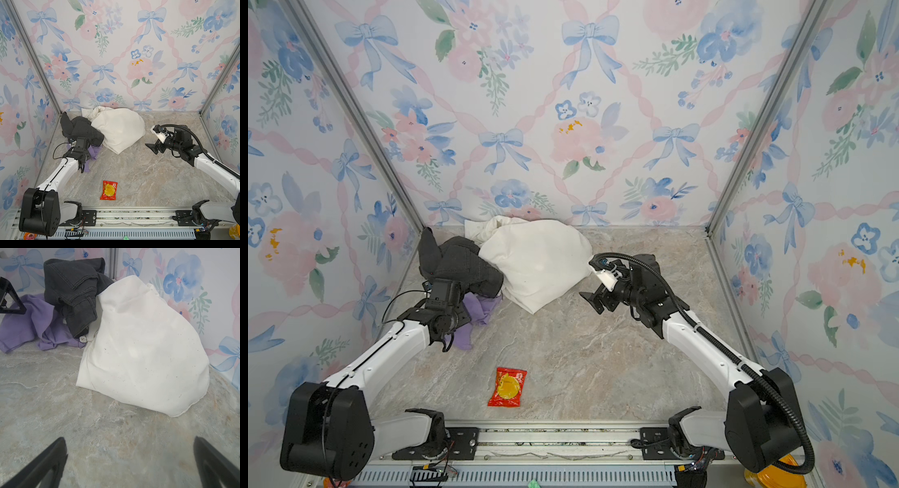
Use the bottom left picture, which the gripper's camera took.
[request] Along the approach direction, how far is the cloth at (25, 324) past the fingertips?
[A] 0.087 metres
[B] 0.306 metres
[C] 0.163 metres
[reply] [B] 0.306 metres
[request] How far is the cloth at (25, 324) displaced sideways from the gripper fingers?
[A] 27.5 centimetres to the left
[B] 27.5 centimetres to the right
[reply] [A] 27.5 centimetres to the left
